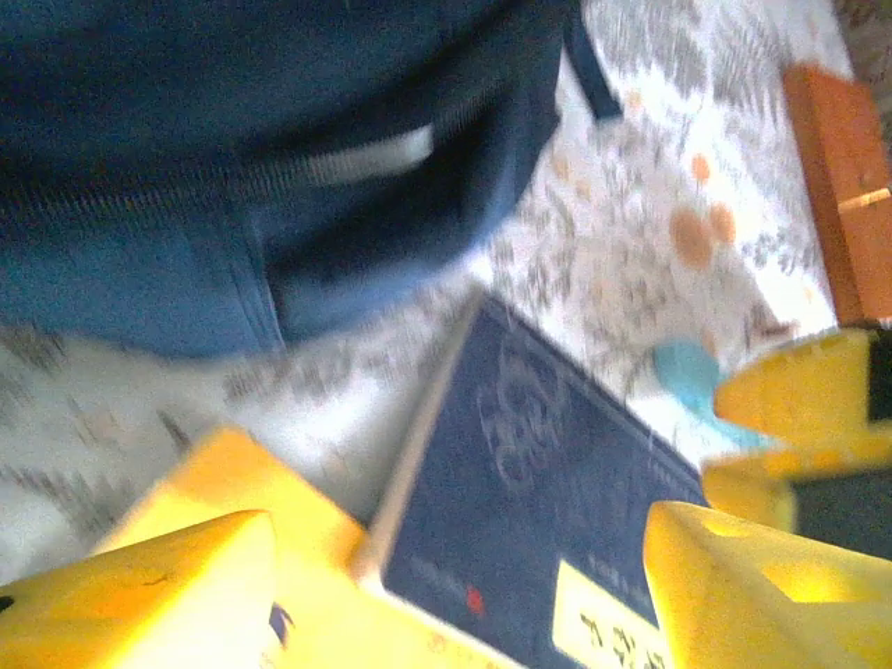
Which lateral direction decreases the gripper's distance from the bag at pixel x=233, y=177?
A: right
B: left
Answer:
B
To keep away from the yellow book at pixel x=326, y=623, should the gripper head left or head right?
A: left
B: right
Answer:
B
Up or down: where is the yellow book at pixel x=326, y=623 in the image relative to the bag at pixel x=233, y=177?
A: up
B: down
Answer:
B
